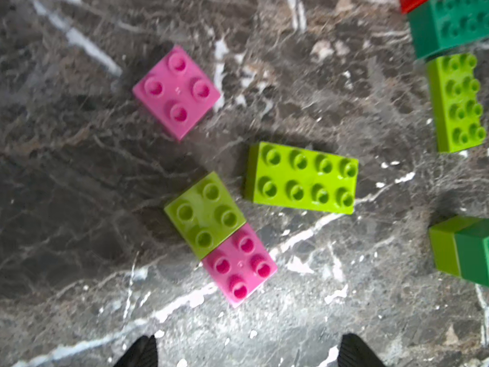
how wide would u say the lime green lego brick near [455, 87] is
Answer in a sentence. My estimate is 0.033 m.
How far does the green toy block near [296, 178] lie from the point of view of this shot? Tell me briefly. Close to 0.159 m.
How far is the pink brick near [176, 91] away from the green toy block near [296, 178]? Tell me briefly. approx 0.077 m
